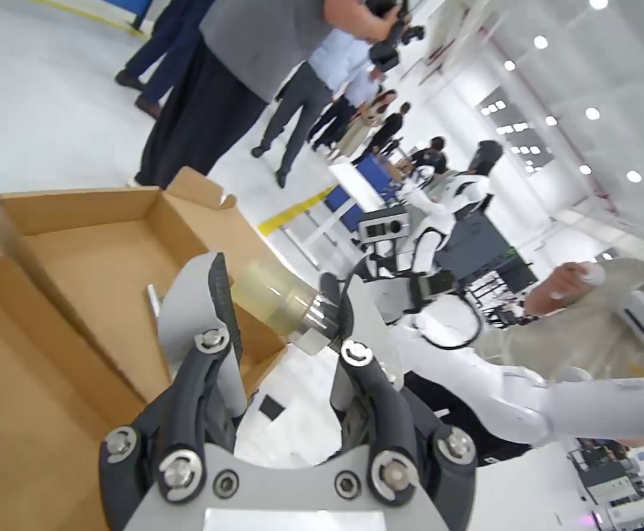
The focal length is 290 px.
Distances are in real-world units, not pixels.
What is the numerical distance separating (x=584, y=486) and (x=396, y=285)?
270.09 inches

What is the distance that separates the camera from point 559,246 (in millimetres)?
5753

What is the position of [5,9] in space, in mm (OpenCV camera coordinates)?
(-1866, -1562, 1362)

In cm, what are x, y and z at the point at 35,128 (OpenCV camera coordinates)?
(-127.0, -62.3, 110.7)

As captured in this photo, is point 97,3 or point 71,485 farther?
point 97,3

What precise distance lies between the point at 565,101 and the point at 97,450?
653.0 cm

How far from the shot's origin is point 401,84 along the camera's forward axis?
5.924m

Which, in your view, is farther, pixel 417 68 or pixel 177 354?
pixel 417 68

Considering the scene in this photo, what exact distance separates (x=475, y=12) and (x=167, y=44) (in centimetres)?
511.1

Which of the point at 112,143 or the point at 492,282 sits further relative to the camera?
the point at 492,282

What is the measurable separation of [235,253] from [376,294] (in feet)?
1.036

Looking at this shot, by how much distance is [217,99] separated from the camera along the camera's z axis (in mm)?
965

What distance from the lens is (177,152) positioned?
1081 mm

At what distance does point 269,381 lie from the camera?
0.442 meters

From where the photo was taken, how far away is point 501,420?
49.9 cm

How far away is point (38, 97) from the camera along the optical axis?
1216mm

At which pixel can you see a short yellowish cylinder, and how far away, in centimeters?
(264,298), 10.9 centimeters

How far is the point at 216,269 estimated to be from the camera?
0.103m
